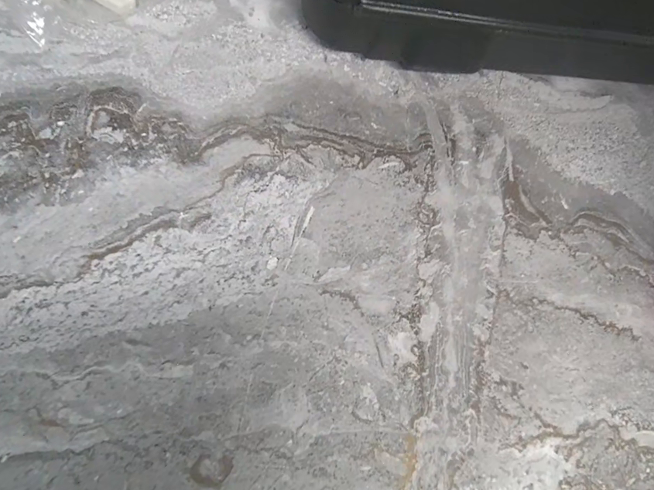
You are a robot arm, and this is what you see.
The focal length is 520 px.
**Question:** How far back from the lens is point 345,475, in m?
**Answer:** 0.189 m.

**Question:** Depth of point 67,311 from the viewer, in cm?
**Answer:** 19.2 cm.

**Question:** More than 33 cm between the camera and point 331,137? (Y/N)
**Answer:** N.

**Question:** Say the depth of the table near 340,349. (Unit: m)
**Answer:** 0.207 m.

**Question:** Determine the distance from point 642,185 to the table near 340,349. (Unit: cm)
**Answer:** 18.5 cm.

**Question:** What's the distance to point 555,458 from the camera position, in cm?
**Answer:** 20.7 cm.

